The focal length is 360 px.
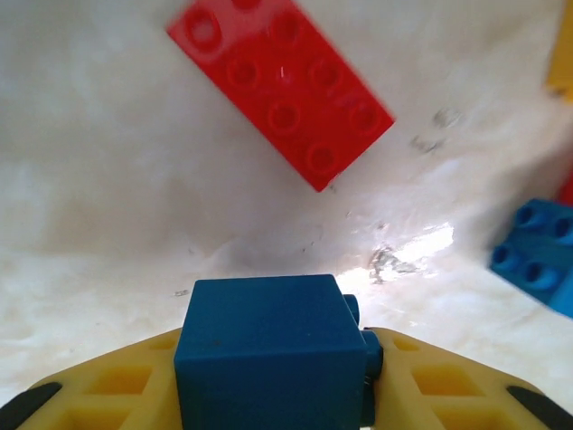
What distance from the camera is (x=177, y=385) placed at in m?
0.062

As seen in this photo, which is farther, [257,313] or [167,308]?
[167,308]

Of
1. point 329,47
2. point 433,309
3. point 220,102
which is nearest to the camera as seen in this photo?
point 329,47

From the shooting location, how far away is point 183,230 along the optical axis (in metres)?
0.128

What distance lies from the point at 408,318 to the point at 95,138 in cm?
13.4

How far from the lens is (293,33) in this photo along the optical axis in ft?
0.321

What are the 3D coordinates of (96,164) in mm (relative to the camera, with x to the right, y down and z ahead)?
(-66, -18, 121)

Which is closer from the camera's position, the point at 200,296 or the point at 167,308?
the point at 200,296

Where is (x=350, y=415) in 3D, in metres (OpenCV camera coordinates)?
(0.013, 0.042, 0.074)

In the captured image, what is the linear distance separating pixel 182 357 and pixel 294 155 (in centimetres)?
6.3

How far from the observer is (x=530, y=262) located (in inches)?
4.59

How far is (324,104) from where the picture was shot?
4.03 inches

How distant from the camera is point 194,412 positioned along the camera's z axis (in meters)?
0.070

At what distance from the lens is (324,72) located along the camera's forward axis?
10.0 cm

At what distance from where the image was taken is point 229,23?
97 millimetres

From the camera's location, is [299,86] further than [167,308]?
No

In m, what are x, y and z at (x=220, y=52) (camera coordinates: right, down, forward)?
(-0.018, -0.045, 0.098)

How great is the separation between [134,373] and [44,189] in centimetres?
8.6

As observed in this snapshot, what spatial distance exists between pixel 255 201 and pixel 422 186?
0.061 m

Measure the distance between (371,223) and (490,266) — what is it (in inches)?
1.98

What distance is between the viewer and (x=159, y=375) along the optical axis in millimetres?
67

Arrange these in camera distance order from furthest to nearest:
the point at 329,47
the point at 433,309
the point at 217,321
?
the point at 433,309 → the point at 329,47 → the point at 217,321

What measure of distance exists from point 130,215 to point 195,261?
0.094 feet
